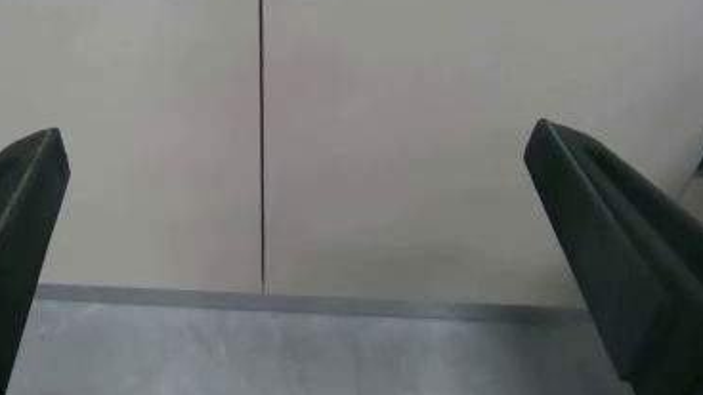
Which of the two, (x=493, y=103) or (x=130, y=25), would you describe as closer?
(x=130, y=25)

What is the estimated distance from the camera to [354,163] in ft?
1.840

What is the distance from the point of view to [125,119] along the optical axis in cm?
49.6

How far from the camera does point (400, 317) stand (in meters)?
0.794

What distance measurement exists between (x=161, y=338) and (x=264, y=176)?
289mm

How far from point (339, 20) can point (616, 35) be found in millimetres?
206

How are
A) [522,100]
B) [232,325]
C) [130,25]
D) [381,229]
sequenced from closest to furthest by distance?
1. [130,25]
2. [522,100]
3. [381,229]
4. [232,325]

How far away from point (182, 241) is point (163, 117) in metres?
0.154

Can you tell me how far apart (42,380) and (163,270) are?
0.202 m

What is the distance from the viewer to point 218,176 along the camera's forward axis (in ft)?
1.809

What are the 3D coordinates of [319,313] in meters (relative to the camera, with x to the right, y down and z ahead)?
(-0.043, 0.143, 0.781)

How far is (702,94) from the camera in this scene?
544mm

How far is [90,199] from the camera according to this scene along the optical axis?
554mm

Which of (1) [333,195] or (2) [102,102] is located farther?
(1) [333,195]

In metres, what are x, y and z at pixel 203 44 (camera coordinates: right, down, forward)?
(-0.111, -0.114, 0.455)

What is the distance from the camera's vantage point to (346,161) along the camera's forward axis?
1.831ft

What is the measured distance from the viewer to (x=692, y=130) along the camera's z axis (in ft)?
1.877

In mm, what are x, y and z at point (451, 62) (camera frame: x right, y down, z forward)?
(74, -104, 495)

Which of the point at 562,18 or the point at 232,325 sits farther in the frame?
the point at 232,325

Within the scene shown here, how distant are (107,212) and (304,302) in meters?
0.282

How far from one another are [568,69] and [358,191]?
0.658ft

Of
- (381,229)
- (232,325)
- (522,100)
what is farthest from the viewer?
(232,325)

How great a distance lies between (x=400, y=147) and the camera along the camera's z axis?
553 mm
